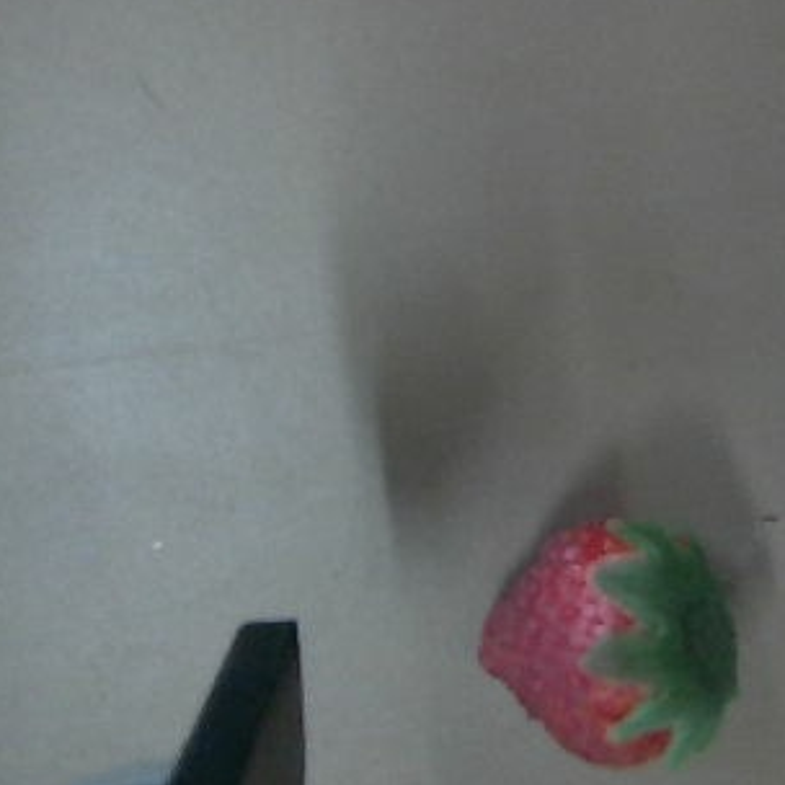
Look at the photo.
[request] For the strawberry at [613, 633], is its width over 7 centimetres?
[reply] no
